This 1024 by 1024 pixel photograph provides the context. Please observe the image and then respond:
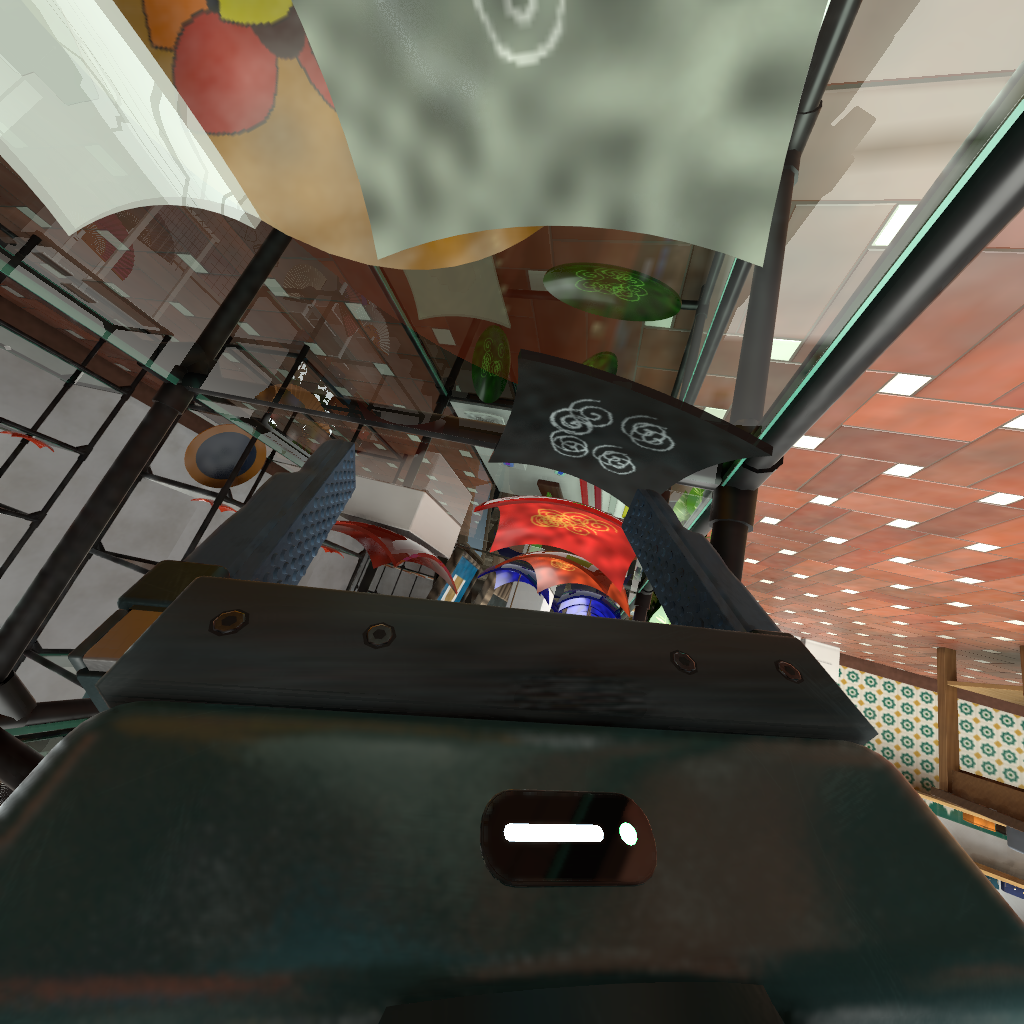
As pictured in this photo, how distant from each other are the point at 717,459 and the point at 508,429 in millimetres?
99

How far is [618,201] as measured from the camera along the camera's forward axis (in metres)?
0.09

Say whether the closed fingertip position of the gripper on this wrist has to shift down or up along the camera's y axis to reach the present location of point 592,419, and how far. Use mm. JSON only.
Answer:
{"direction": "up", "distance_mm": 33}

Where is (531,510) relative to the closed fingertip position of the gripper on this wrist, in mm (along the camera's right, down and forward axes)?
(22, 8, 173)

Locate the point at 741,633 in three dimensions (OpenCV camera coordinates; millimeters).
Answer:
(45, 24, 74)

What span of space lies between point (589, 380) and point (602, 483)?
9.2 centimetres

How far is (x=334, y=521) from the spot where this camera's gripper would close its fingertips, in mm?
62

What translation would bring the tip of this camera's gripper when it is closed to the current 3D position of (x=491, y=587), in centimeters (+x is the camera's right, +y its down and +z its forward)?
(-3.8, 16.9, 64.7)

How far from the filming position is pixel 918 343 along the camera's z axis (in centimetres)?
70.1

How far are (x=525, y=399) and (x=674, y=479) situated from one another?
89 mm

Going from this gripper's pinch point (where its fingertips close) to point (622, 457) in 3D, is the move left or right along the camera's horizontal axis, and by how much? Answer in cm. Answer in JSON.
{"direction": "right", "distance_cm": 6.3}

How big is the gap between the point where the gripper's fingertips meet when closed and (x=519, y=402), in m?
0.05

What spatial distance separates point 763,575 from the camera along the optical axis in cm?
215.9

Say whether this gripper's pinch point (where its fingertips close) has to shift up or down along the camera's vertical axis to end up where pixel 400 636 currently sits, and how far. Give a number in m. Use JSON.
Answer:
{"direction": "down", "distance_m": 0.029}

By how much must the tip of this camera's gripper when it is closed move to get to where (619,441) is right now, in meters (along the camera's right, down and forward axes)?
(0.057, -0.025, 0.032)

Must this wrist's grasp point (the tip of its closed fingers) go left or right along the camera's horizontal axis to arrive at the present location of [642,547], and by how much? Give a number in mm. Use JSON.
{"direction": "right", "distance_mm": 54}

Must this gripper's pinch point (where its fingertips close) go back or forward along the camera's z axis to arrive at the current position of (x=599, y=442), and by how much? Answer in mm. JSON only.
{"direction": "forward", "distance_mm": 38}

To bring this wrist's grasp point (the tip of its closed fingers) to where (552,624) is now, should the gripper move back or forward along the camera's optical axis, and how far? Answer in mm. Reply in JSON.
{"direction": "back", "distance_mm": 86}

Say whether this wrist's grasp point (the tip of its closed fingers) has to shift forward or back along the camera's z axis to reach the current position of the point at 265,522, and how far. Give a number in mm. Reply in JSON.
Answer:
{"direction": "back", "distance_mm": 61}

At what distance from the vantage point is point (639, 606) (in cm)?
54.4
